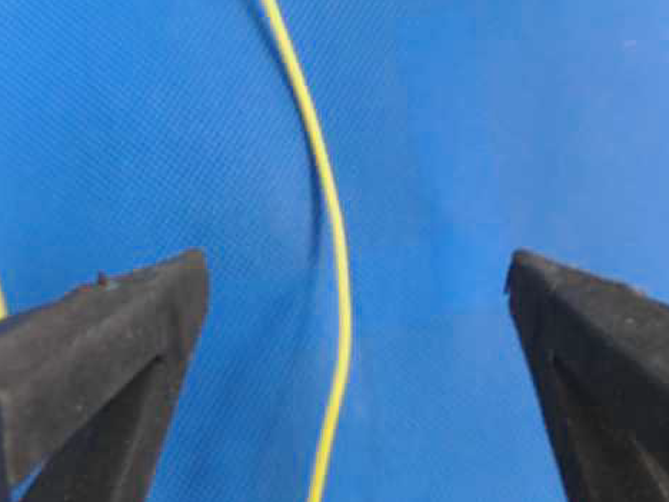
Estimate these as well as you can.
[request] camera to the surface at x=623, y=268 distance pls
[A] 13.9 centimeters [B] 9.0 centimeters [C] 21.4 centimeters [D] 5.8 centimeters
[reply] [C]
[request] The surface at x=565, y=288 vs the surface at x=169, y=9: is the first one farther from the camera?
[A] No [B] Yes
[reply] [A]
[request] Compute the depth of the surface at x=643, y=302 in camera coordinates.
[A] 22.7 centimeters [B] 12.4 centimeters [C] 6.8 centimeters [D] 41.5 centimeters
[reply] [B]
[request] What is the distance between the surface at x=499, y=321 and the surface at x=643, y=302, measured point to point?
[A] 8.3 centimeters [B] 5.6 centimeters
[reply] [A]
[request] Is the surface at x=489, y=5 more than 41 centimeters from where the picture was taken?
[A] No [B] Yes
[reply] [A]
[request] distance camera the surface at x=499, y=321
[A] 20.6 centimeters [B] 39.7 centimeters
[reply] [A]
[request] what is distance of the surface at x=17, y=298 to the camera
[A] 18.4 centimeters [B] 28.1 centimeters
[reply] [A]
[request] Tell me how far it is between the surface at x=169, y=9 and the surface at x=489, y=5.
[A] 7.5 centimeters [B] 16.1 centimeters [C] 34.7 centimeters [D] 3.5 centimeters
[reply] [A]
